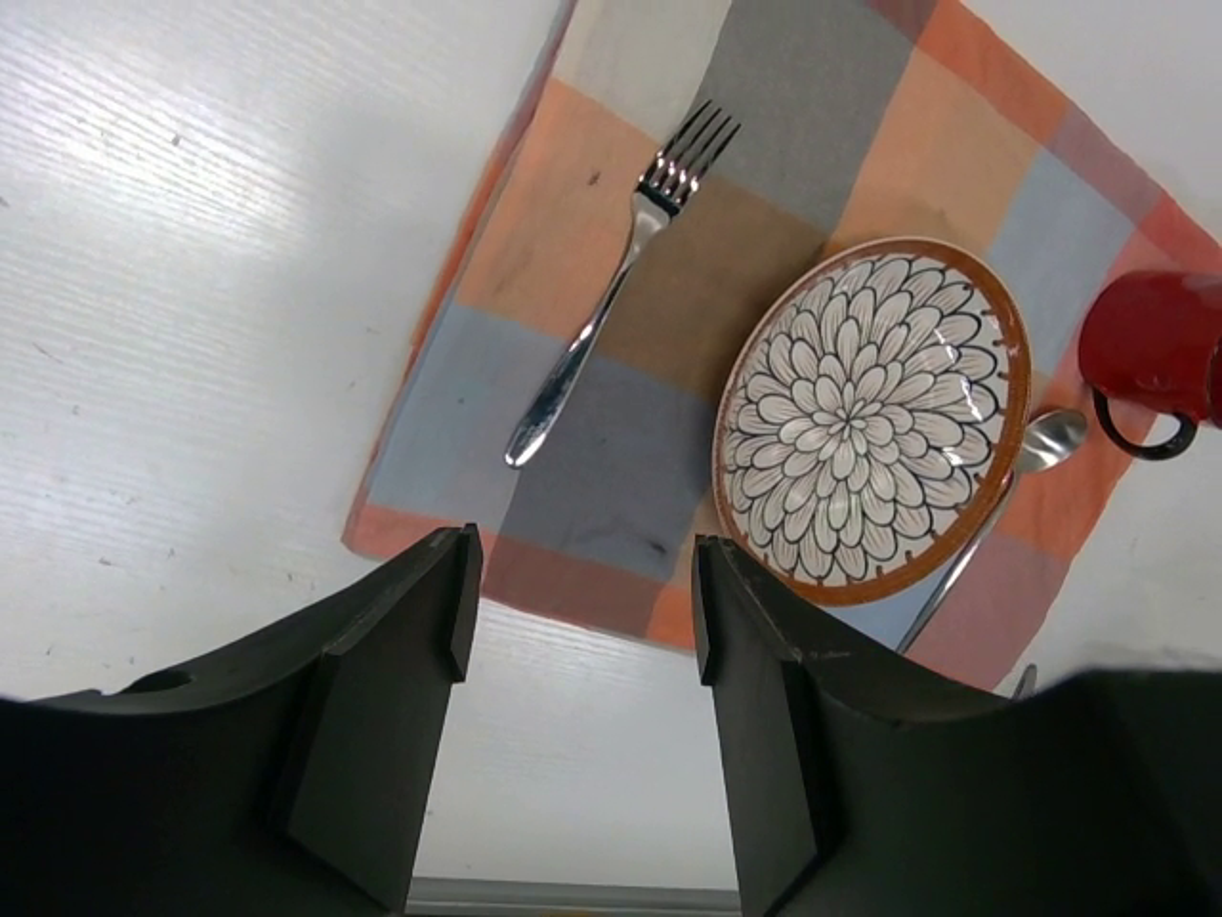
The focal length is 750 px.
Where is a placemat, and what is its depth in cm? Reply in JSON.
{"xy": [898, 123], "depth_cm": 38.2}
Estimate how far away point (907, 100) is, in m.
0.380
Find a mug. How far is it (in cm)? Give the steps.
Position in the image: (1152, 329)
Edges: (1150, 272), (1150, 459)
Apparent size = 459 − 272 = 187 px
Real size ≈ 11.5 cm
Depth = focal length × real size / apparent size = 750 × 11.5 / 187 = 46.1 cm
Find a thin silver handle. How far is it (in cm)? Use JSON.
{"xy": [986, 526], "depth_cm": 49.5}
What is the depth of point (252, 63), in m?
0.286
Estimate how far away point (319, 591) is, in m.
0.363
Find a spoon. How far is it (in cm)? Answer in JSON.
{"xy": [1054, 434], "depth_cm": 47.6}
